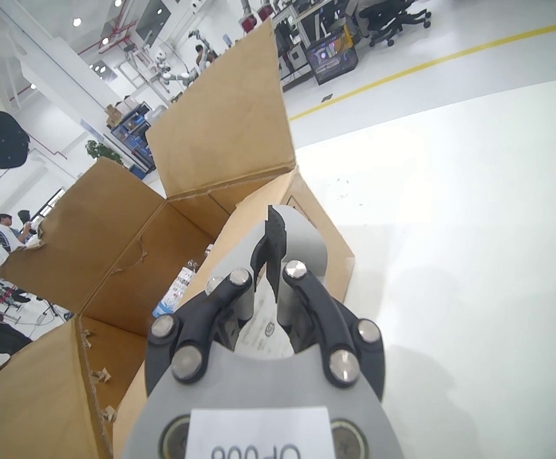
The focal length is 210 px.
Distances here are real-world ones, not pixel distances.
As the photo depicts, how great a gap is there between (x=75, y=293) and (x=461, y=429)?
1.504ft

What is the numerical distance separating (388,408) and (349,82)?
2664mm

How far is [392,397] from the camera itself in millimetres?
165

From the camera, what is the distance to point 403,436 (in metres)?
0.145

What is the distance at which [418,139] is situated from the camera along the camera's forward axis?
32.6 cm

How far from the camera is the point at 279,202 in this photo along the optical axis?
0.159 meters

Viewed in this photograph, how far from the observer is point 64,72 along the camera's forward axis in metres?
4.002

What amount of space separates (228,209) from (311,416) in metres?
0.269

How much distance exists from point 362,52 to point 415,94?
61.28 inches

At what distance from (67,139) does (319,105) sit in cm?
618.5

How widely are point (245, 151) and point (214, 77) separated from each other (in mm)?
82

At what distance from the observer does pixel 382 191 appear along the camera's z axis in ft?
1.002

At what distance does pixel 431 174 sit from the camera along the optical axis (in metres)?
0.275

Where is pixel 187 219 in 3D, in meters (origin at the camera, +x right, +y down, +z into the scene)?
(-0.161, -0.006, 0.405)

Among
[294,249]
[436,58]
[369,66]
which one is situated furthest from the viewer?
[369,66]

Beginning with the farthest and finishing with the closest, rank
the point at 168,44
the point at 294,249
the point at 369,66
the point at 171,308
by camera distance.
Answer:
the point at 168,44 → the point at 369,66 → the point at 171,308 → the point at 294,249

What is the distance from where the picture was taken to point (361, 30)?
2.309 meters

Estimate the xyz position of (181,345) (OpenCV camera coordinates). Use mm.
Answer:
(-26, 37, 61)

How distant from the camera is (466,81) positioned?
118.4 cm

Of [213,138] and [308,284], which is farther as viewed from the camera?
[213,138]

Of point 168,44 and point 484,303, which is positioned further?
point 168,44

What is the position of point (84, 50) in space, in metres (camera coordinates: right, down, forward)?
(-4.481, -4.200, 4.547)
